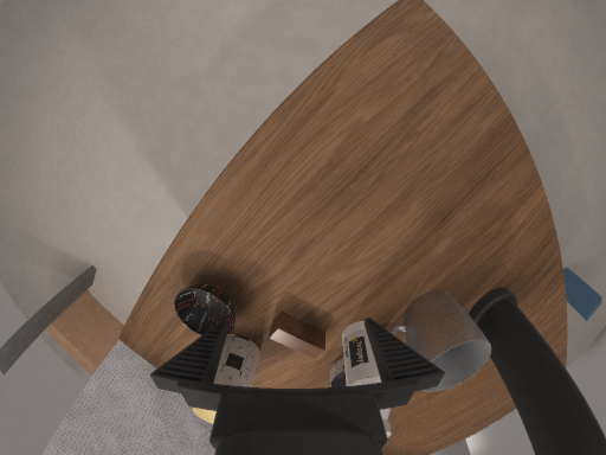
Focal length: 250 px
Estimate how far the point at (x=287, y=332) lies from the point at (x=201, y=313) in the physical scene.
roughly 12.3 cm

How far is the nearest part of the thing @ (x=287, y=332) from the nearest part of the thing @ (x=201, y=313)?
roughly 4.3 cm

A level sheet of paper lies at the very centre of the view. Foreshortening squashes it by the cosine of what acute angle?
roughly 22°

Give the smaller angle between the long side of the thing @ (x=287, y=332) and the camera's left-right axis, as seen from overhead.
roughly 33°

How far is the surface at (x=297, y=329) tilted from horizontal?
roughly 89°

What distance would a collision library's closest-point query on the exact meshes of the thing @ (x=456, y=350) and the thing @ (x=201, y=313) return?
roughly 17.5 cm

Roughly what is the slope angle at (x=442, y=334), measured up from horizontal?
roughly 87°

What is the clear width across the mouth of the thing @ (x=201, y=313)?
roughly 7.8 cm

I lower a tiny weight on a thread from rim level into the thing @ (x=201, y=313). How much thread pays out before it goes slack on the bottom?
roughly 2.9 cm

